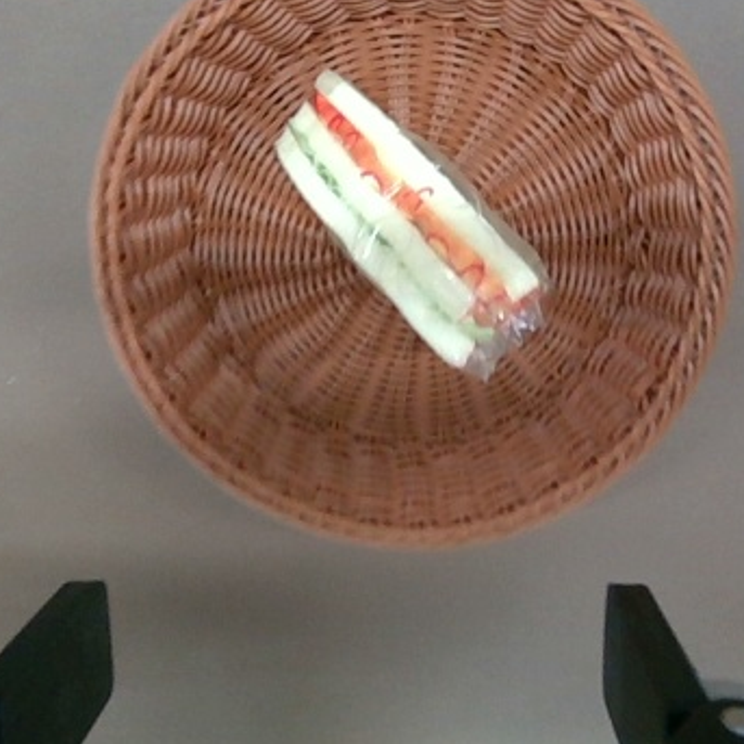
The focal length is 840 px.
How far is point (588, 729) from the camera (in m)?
0.52
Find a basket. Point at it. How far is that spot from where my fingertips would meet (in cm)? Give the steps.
Where the fingertips would meet: at (364, 595), depth ≈ 16.3 cm
Basket: at (499, 48), depth ≈ 39.7 cm
Ahead = object depth - fingertip depth = 39.7 - 16.3 = 23.4 cm
Right of the fingertips ≈ 4.7 cm
Down from the fingertips ≈ -18.3 cm
Distance = √(ahead² + right² + down²) = √(23.4² + 4.7² + (-18.3)²) = 30.1 cm
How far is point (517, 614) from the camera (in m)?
0.50
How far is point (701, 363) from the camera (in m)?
0.39
